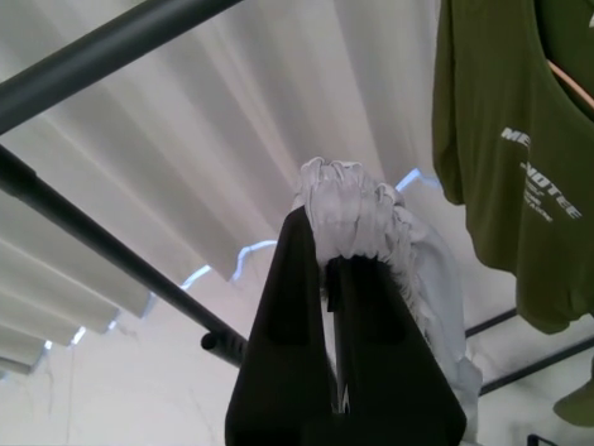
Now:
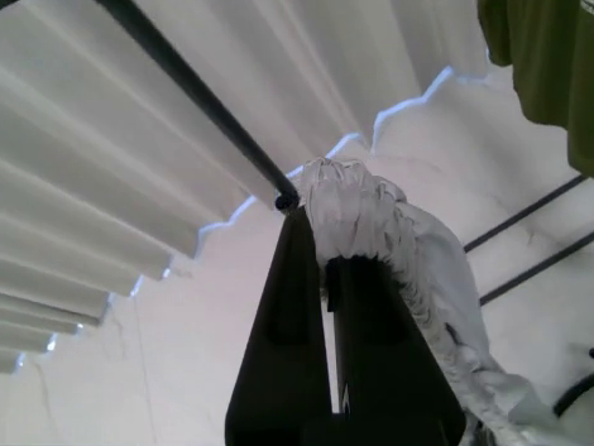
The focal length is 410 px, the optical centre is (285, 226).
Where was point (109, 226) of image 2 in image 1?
[53, 279]
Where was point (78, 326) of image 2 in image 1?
[6, 372]
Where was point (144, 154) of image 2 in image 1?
[100, 216]
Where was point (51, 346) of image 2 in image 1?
out of view
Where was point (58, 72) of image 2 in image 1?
[18, 134]
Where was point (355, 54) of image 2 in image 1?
[326, 150]
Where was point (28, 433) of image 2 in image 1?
out of view
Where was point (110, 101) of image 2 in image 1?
[70, 165]
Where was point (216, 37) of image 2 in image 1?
[188, 120]
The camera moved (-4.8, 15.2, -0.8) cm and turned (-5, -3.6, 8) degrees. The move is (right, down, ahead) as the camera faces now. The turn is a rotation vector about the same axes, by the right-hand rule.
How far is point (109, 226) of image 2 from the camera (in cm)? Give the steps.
In image 1: (53, 279)
Lens distortion: small
With the camera's turn undone = (53, 279) rotated by (5, 3.6, -8) degrees = (95, 271)
Disparity in y = 271 − 226 = 45 px
Pixels from centre = 271 − 226 = 45 px
Depth = (focal length × move down − pixels from centre × move ahead) / disparity = (410 × 15.2 − 45 × (-0.8)) / 45 = (6232 − (-36)) / 45 = 6268 / 45 = 139.3 cm
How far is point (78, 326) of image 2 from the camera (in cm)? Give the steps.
In image 1: (6, 372)
Lens distortion: too large to triangulate
Estimated depth ≈ 174.1 cm
